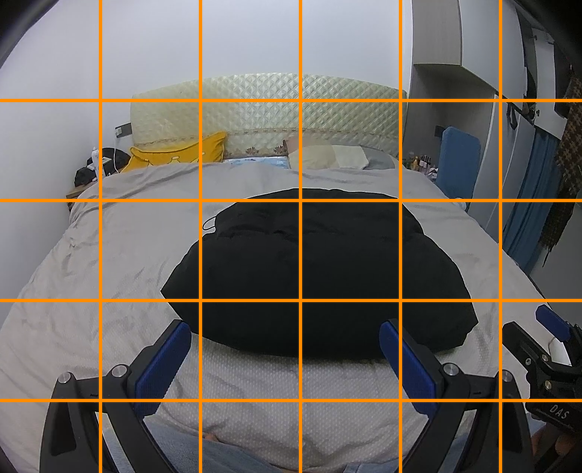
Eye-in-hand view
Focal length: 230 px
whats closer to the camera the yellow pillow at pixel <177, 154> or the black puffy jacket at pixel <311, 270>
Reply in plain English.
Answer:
Out of the yellow pillow at pixel <177, 154> and the black puffy jacket at pixel <311, 270>, closest to the camera is the black puffy jacket.
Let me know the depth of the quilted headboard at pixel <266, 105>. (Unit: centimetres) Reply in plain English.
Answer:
The camera is separated from the quilted headboard at pixel <266, 105> by 115.7 cm.
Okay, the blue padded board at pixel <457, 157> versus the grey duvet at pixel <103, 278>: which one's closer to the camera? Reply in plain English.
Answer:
Comparing the blue padded board at pixel <457, 157> and the grey duvet at pixel <103, 278>, the smaller distance from the camera belongs to the grey duvet.
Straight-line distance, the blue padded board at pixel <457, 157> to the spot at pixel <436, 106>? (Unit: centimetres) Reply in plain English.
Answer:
The spot at pixel <436, 106> lies at a distance from the blue padded board at pixel <457, 157> of about 54.6 cm.
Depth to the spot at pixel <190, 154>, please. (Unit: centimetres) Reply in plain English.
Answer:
The distance between the lens and the spot at pixel <190, 154> is 107.2 cm.
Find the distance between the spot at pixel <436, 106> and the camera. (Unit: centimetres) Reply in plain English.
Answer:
Seen from the camera, the spot at pixel <436, 106> lies at a depth of 119.1 cm.
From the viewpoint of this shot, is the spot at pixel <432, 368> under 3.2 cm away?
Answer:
No.
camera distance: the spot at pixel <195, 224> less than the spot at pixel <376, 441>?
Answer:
No.
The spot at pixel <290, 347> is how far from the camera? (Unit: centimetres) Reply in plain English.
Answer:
The distance from the camera to the spot at pixel <290, 347> is 27.0 cm.
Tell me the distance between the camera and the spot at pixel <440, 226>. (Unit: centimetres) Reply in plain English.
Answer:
In camera coordinates, the spot at pixel <440, 226> has a depth of 68.3 cm.
